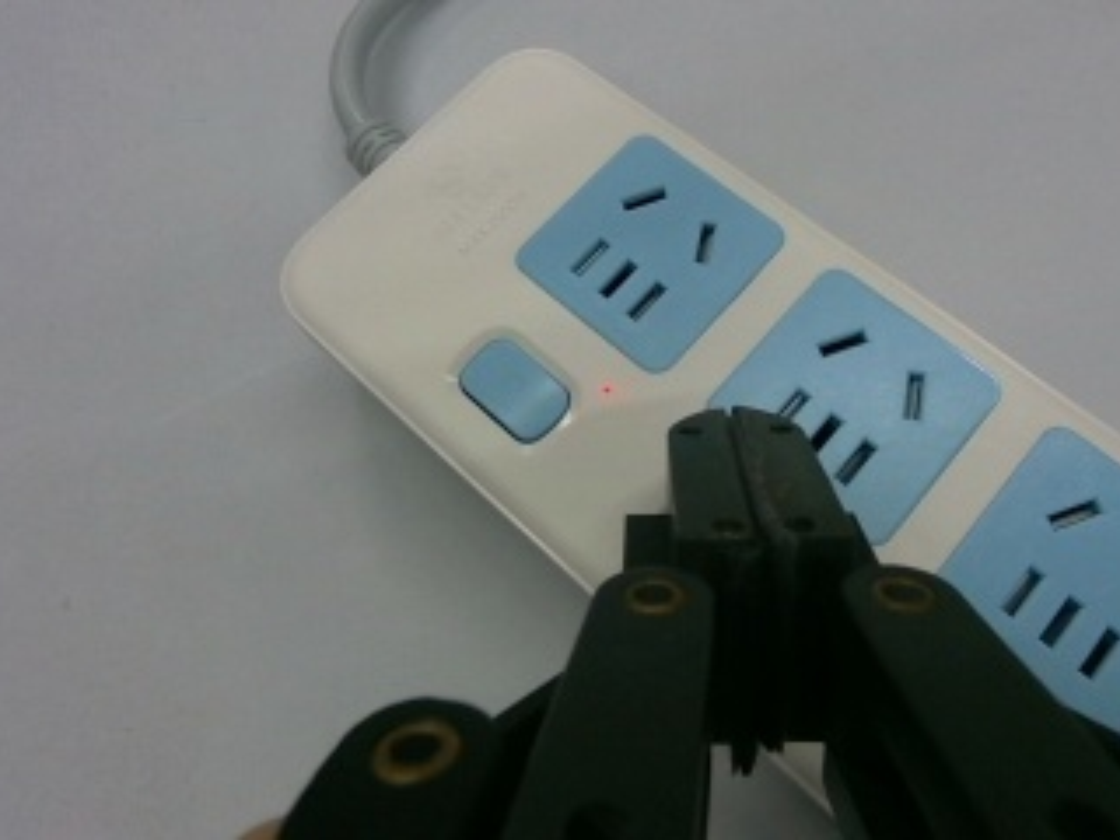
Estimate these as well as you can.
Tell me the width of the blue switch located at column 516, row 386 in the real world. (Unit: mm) I'd put it at 12 mm.
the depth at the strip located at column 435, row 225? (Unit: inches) Roughly 5.2 in.
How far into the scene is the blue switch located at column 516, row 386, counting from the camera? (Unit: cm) I'd estimate 12.1 cm.
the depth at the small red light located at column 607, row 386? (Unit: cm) I'd estimate 12.0 cm.
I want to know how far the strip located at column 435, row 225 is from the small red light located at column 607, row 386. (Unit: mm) About 43 mm apart.
